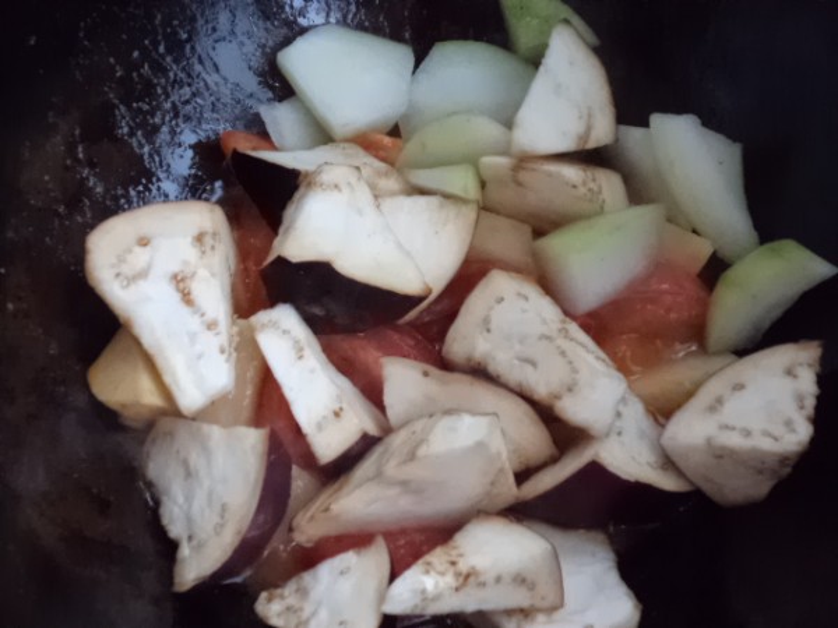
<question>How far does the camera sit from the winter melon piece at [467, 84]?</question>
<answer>Approximately 15.7 in.</answer>
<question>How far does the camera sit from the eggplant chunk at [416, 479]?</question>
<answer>Approximately 12.8 in.</answer>
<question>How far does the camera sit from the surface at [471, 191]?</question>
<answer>Approximately 14.7 in.</answer>
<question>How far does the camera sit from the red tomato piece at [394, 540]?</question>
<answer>Approximately 13.5 in.</answer>
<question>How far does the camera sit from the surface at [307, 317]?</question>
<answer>Approximately 13.9 in.</answer>
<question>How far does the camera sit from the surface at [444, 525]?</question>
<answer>Approximately 13.6 in.</answer>
